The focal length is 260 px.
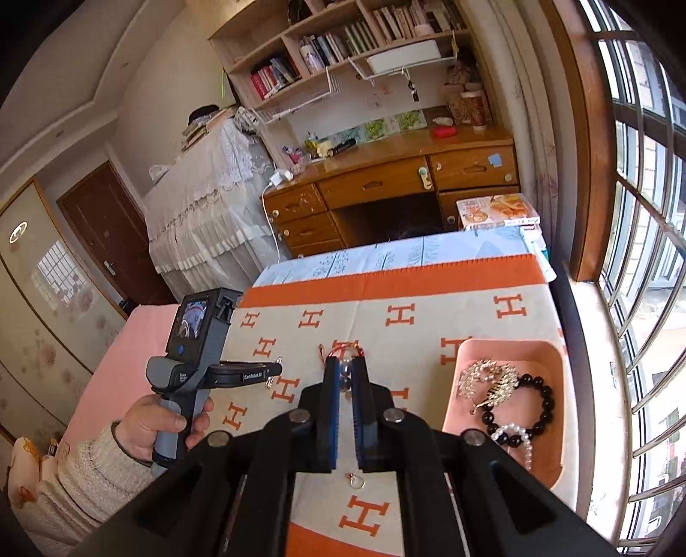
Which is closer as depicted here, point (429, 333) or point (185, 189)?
point (429, 333)

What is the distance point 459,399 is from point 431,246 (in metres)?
0.333

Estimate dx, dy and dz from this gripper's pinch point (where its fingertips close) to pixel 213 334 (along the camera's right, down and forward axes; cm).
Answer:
(-13.0, 0.2, 10.6)

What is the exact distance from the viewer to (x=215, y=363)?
231 millimetres

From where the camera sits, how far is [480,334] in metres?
0.326

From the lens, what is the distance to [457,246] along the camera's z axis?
0.477m

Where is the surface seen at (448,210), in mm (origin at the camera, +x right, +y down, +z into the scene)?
(418, -342, 955)

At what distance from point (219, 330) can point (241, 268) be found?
4.608 ft

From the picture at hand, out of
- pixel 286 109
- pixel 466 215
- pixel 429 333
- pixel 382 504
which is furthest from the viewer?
pixel 286 109

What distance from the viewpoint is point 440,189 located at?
90.3cm

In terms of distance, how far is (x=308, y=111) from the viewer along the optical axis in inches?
50.60

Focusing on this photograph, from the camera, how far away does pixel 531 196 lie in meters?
0.747

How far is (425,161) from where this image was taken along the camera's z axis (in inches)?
33.38

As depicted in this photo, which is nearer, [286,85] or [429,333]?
[429,333]

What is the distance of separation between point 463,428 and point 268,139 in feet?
5.042

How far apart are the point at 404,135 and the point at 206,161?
1.144 meters

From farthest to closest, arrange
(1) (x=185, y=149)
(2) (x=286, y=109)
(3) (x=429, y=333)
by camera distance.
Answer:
(1) (x=185, y=149) > (2) (x=286, y=109) > (3) (x=429, y=333)

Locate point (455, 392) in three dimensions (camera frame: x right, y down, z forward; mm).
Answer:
(124, 109, 260)

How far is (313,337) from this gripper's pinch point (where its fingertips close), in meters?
0.333

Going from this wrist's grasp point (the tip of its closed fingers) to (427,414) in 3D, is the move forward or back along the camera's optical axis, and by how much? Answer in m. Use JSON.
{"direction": "forward", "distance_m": 0.151}

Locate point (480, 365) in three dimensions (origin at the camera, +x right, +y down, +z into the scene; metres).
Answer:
(0.168, 0.087, 0.284)

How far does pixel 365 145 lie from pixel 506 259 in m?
1.102

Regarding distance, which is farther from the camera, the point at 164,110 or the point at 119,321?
the point at 119,321

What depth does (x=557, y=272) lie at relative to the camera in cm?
80.9

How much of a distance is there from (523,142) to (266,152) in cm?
130.0

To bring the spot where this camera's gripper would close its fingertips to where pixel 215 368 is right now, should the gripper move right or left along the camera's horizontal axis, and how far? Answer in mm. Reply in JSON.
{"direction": "left", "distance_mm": 125}

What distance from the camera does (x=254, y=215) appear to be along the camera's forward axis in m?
1.343
